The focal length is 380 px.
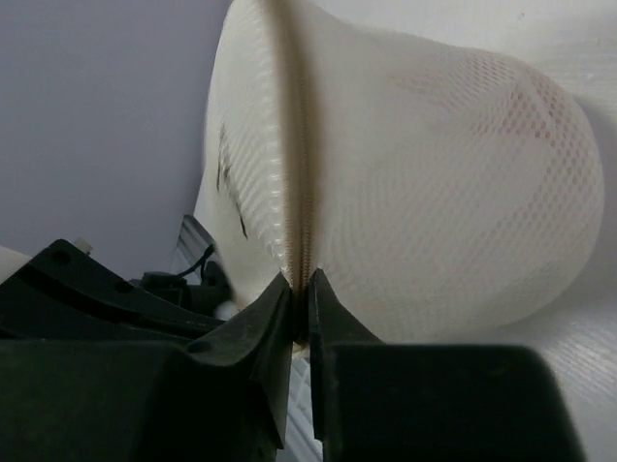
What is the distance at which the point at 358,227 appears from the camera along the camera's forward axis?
0.499 feet

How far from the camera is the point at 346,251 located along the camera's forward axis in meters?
0.151

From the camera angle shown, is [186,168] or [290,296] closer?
[290,296]

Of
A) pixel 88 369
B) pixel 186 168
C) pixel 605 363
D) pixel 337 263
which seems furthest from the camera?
pixel 186 168

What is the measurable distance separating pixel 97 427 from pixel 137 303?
167 millimetres

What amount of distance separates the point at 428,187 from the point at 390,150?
0.023 metres

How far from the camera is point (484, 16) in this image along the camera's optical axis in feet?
0.908

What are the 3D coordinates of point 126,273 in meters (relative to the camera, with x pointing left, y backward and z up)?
(0.364, -0.767, -0.085)

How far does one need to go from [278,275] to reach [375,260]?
4.5 cm

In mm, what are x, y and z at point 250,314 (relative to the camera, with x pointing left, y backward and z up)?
(15, -98, -21)

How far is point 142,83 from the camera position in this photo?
667 mm

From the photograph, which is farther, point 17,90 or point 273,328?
point 17,90

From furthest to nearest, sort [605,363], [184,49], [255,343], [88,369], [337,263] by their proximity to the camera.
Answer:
[184,49], [605,363], [337,263], [255,343], [88,369]

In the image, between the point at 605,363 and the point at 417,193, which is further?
the point at 605,363

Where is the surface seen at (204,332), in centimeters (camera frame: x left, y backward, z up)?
(4.8, -17.5, -4.7)

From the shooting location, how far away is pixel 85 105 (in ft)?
2.088

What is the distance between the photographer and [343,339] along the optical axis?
0.081 metres

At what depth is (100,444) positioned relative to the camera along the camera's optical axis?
0.097 ft

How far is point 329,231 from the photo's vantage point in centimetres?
14.6

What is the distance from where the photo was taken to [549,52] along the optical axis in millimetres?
235

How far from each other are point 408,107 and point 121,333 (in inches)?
6.42

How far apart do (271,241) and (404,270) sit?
0.059 m

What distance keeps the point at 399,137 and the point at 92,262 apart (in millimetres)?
160
